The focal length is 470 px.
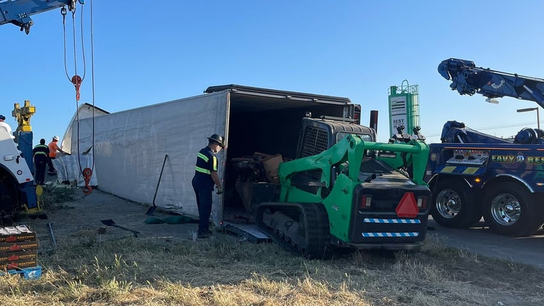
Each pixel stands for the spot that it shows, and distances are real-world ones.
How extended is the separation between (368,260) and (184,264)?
2522 mm

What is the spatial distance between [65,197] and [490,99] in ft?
37.4

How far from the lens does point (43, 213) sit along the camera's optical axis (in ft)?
31.8

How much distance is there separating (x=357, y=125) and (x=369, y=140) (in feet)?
1.38

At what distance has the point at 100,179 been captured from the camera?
46.6ft

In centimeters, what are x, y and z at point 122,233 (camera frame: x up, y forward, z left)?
(-136, 790, 251)

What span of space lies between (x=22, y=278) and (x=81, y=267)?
2.02ft

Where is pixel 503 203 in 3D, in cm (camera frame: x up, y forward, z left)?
(-99, 920, -454)

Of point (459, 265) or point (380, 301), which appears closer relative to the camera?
point (380, 301)

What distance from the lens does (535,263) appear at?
265 inches

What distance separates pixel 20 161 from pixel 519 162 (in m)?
9.13

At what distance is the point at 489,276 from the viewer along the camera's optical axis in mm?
5957

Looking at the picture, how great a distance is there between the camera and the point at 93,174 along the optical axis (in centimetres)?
1450

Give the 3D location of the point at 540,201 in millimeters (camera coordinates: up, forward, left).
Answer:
(-902, 8672, -4969)

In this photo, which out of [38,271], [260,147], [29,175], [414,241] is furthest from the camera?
[260,147]

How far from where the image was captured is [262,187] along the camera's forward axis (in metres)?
8.59

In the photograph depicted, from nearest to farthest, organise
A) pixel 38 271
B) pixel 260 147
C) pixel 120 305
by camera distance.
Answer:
pixel 120 305
pixel 38 271
pixel 260 147

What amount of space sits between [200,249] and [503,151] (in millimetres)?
6207

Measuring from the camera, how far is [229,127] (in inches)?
476

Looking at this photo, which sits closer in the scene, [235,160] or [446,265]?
[446,265]

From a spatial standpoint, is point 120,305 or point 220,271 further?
point 220,271

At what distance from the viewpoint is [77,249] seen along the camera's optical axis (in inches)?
253

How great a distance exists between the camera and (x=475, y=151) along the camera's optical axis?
9.75m
